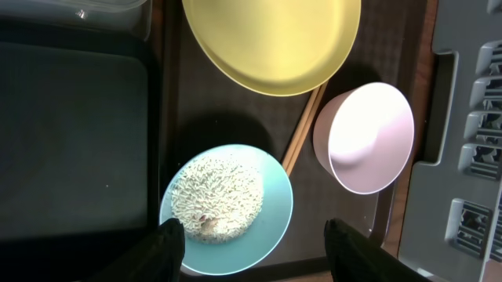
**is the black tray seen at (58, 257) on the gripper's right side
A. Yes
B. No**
B

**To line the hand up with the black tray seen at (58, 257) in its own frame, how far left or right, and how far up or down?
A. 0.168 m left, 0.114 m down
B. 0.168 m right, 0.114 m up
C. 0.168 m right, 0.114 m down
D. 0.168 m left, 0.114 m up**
A

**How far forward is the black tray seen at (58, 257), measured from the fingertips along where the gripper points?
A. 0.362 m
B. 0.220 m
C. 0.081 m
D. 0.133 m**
C

